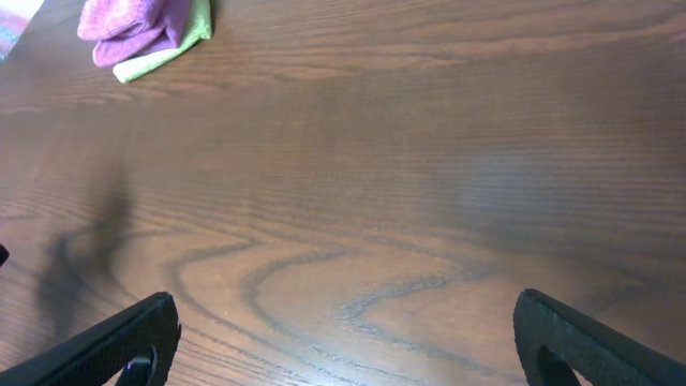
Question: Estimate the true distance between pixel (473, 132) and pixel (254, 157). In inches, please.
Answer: 8.3 in

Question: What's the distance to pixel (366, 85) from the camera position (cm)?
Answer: 34.1 cm

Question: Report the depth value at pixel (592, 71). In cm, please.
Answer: 26.2 cm

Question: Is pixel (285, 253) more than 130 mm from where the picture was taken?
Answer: yes

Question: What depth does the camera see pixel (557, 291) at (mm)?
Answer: 219 mm

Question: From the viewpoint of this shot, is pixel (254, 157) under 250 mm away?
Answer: no

